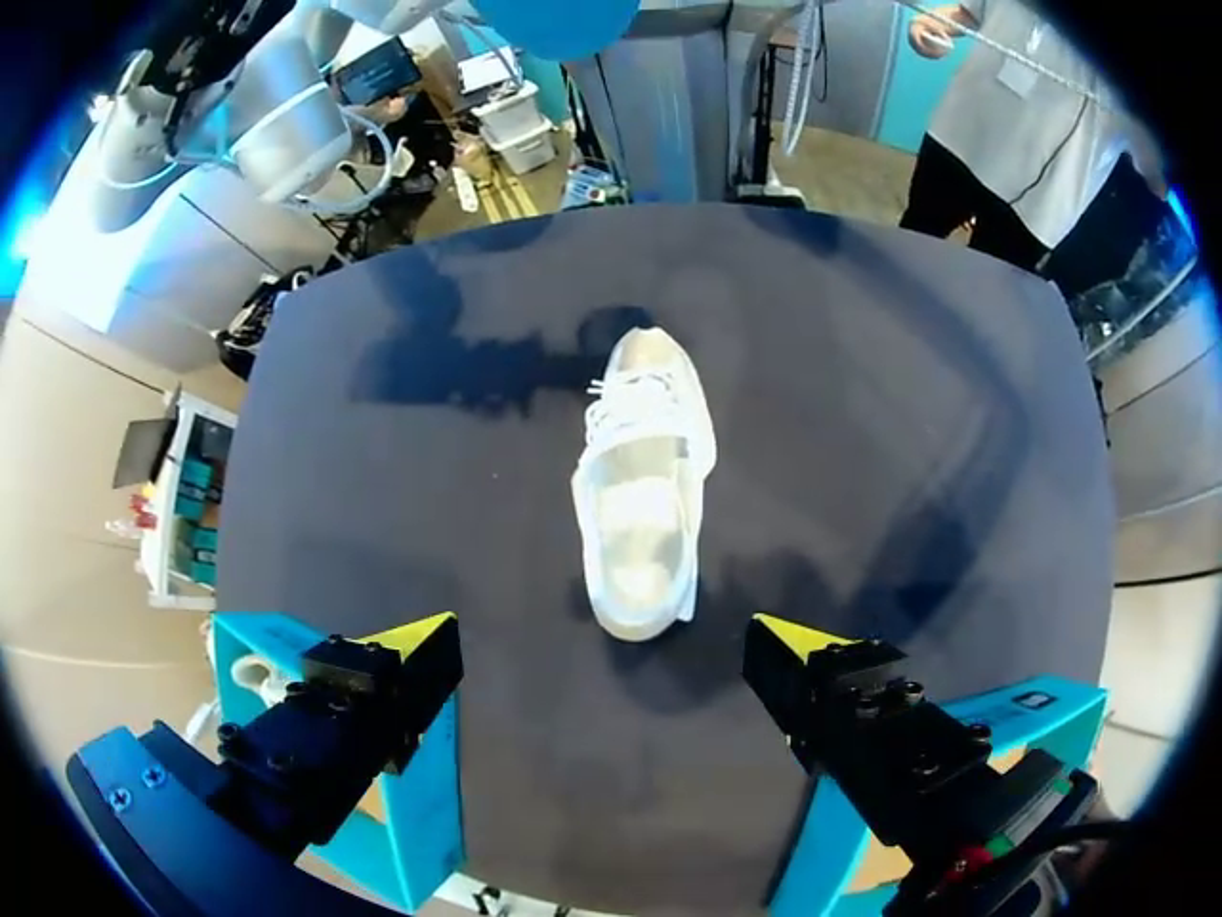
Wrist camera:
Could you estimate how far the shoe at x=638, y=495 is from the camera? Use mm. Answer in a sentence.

From the lens, the shoe at x=638, y=495 is about 298mm away.

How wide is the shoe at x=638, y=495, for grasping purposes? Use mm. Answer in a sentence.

The estimated width of the shoe at x=638, y=495 is 101mm.

